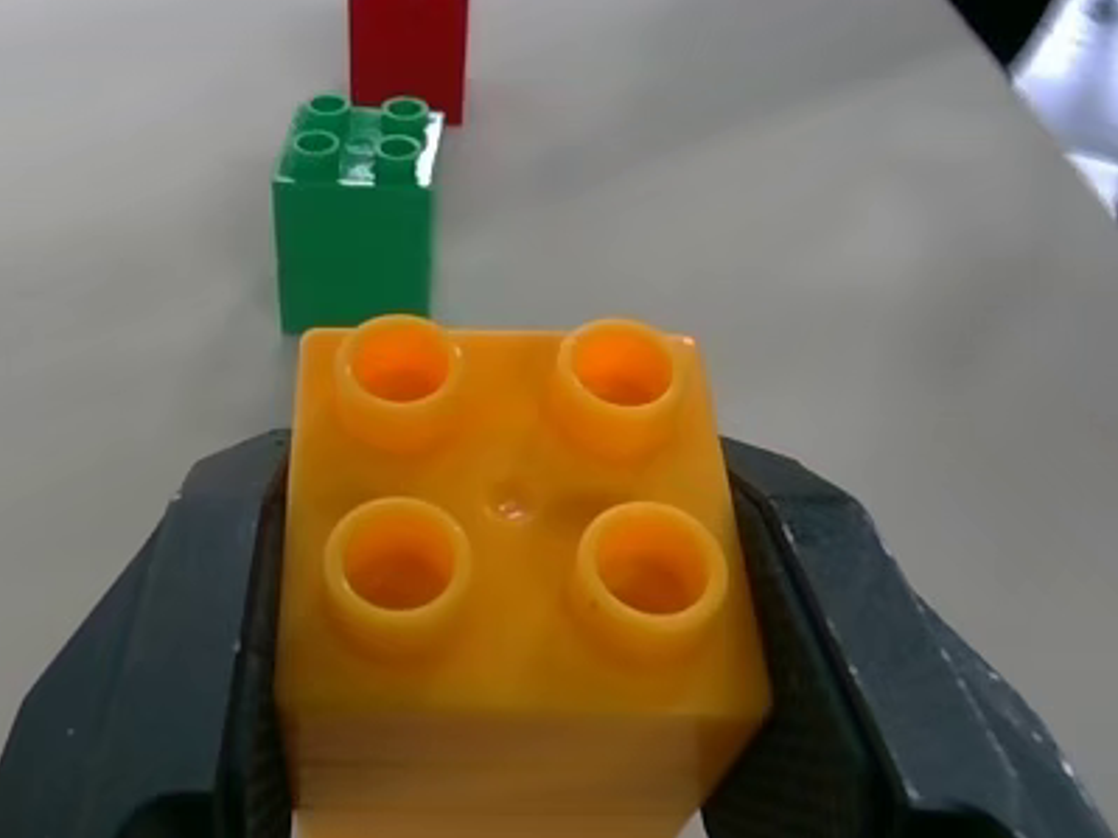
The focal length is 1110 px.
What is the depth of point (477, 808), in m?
0.08
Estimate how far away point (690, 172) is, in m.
0.28
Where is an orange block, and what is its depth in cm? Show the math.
Position in the image: (525, 685)
Edge pixels: (282, 591), (750, 598)
Span in pixels = √((750 - 282)² + (598 - 591)²) = 468 px
Actual span ≈ 3.2 cm
Depth = focal length × actual span / span in pixels = 1110 × 3.2 / 468 = 7.6 cm
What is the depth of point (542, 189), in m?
0.27
